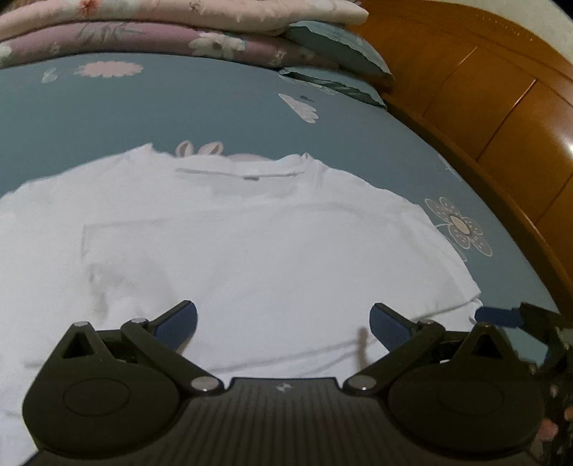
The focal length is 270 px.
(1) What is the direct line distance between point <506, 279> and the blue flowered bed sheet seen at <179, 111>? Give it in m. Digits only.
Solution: 0.571
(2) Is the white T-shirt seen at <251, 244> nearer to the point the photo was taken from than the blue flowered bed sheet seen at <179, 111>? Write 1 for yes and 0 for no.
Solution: 1
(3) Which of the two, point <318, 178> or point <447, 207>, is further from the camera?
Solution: point <447, 207>
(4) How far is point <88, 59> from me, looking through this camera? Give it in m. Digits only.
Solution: 0.395
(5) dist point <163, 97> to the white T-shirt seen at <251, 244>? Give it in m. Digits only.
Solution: 0.299
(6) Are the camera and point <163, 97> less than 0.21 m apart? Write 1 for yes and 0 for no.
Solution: 0
